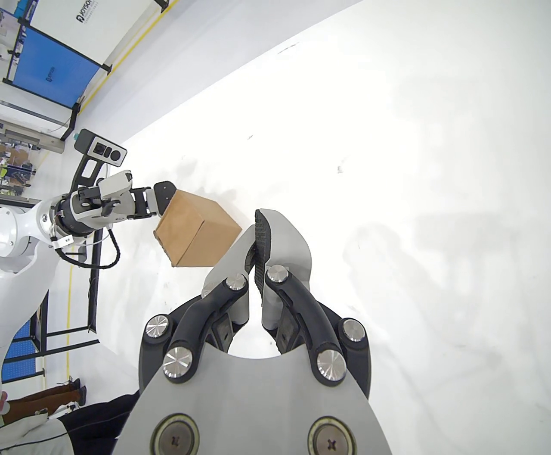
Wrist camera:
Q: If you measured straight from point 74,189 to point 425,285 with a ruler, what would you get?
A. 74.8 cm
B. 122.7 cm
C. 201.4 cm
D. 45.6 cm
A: D
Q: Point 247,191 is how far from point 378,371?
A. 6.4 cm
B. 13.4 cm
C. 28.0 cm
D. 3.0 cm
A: C
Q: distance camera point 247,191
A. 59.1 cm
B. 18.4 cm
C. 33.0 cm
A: C
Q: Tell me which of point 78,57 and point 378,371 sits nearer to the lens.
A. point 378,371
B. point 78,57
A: A
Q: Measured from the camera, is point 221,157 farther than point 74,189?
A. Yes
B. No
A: A
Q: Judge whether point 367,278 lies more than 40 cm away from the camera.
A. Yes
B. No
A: B
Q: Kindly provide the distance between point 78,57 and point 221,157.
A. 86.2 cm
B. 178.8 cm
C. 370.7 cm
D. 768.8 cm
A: C
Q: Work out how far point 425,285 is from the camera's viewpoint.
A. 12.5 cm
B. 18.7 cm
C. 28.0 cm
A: B
